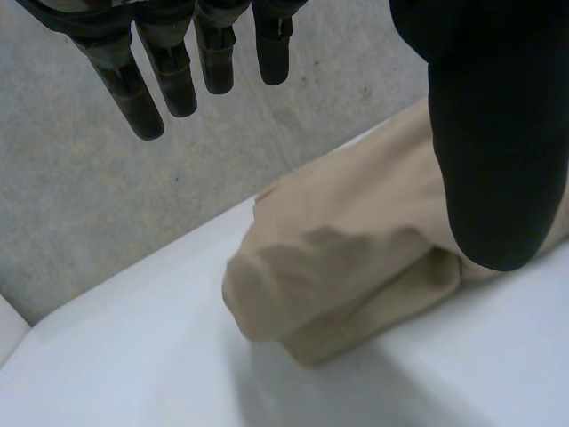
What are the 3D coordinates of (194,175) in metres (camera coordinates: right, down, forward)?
(-0.172, -0.077, 0.660)

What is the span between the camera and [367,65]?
714mm

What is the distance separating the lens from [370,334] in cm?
22.4

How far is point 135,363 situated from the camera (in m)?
0.318

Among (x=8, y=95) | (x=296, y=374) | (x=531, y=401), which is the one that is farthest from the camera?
(x=8, y=95)

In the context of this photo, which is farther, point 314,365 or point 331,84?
point 331,84

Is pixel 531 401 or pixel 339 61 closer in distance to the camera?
pixel 531 401

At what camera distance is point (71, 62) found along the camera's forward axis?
0.563 meters

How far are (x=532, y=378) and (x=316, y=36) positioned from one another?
26.26 inches

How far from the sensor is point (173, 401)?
24.8 centimetres

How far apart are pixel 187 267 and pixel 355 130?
453 millimetres

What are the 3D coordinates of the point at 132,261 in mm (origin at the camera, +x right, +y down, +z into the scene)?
(-290, 84, 657)

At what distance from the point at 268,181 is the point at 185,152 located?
0.550 feet

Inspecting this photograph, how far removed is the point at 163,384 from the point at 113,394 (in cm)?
5.6

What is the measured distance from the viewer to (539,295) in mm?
196

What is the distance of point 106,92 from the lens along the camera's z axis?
1.926ft

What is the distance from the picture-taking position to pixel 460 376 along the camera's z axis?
0.174 m

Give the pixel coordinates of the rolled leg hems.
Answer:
(356, 258)
